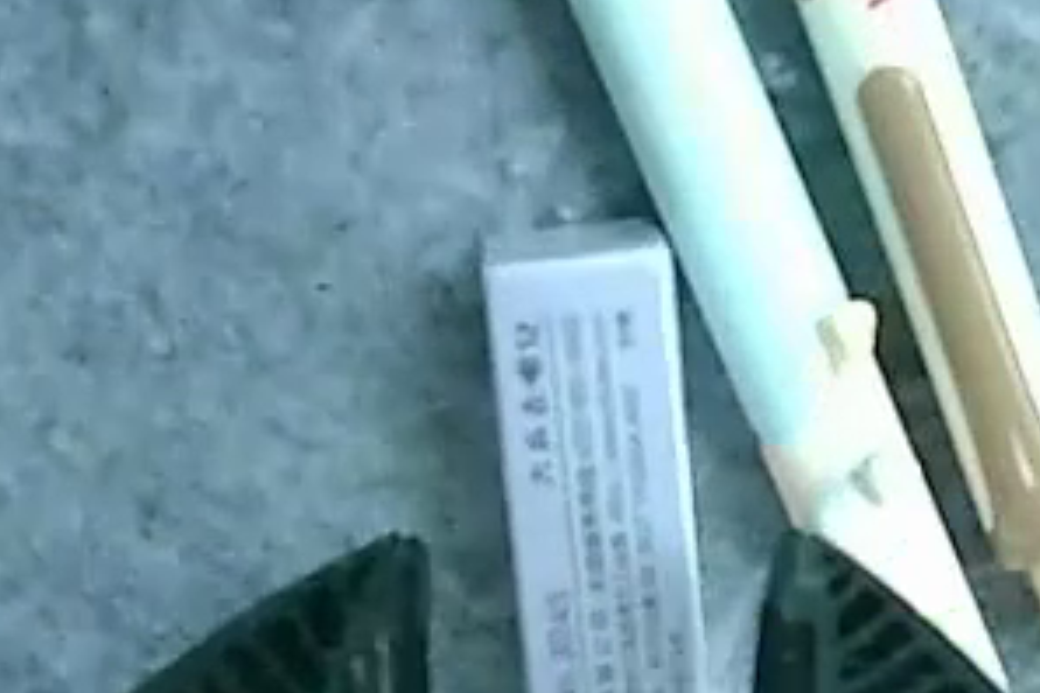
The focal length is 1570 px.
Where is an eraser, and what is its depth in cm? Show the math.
Pixel: (590, 453)
Edge pixels: (517, 581), (698, 562)
Span in the image = sqrt((698 - 517)**2 + (581 - 562)**2) = 182 px
True span ~ 1.5 cm
Depth = focal length * true span / span in the image = 1570 * 1.5 / 182 = 12.9 cm
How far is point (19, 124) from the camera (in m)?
0.143
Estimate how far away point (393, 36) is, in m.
0.140
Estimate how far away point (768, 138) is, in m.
0.134
